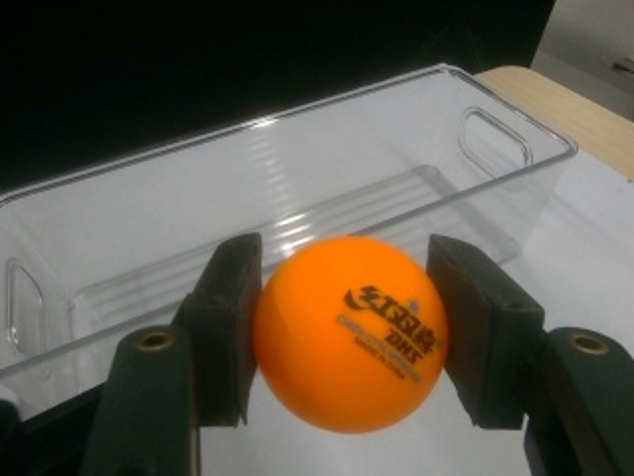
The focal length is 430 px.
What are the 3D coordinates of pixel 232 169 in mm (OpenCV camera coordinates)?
(-47, -38, 236)

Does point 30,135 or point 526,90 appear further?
point 30,135

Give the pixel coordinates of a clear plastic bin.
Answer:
[181, 229]

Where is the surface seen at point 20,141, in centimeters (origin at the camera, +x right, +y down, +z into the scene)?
(-63.9, -20.8, 90.2)

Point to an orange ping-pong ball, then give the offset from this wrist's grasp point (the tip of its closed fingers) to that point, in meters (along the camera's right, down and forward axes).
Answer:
(351, 332), offset (0.000, 0.006, -0.046)

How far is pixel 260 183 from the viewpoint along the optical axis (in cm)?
25.3

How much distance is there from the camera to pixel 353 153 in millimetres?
271

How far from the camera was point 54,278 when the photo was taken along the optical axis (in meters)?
0.224

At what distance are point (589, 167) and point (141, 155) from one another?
0.293m

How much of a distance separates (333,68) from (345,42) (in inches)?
2.77

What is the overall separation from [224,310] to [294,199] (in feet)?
0.713

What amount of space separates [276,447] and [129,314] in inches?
4.23

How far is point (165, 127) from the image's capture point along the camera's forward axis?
3.370 ft

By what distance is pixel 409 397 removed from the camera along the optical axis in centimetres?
7.0

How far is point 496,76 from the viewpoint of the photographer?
0.443 meters

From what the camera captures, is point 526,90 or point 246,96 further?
point 246,96

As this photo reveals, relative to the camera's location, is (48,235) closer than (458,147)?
Yes

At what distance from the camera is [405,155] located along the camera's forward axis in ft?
0.961

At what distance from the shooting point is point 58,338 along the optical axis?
0.675 ft
